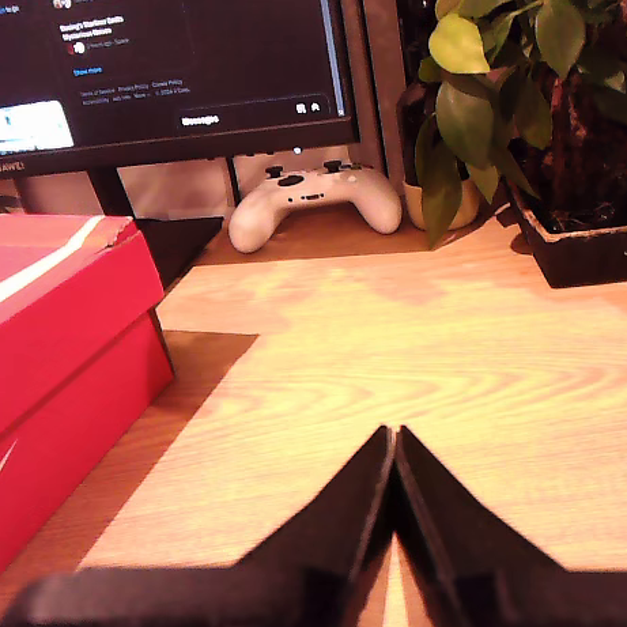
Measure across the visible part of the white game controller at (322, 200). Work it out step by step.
True size ≈ 15.1 cm
Opposite edges: (231, 213), (395, 191)
Size in the image = √((395 − 231)² + (213 − 191)²) = 165 px
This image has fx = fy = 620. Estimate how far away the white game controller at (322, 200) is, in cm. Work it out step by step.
Distance = focal length × true size / size in the image = 620 × 15.1 / 165 = 56.7 cm
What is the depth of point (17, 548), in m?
0.30
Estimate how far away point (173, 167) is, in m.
0.63
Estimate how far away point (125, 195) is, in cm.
61.3
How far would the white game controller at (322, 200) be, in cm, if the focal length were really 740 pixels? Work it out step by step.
Distance = focal length × true size / size in the image = 740 × 15.1 / 165 = 67.7 cm
